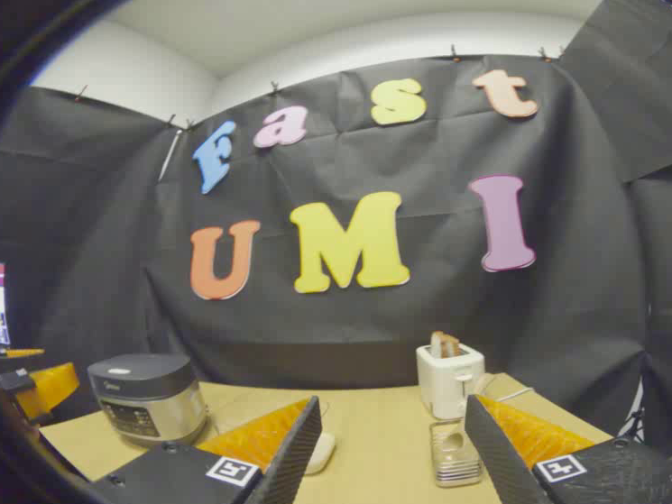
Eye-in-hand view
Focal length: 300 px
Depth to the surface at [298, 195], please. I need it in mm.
995 mm from the camera.
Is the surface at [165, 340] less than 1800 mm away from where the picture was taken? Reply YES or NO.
YES.
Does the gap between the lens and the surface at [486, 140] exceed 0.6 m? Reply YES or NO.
YES.
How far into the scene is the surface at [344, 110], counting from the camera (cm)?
The surface at [344, 110] sits about 100.7 cm away.
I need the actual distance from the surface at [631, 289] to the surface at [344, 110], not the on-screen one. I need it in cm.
Straight line: 117.5 cm.
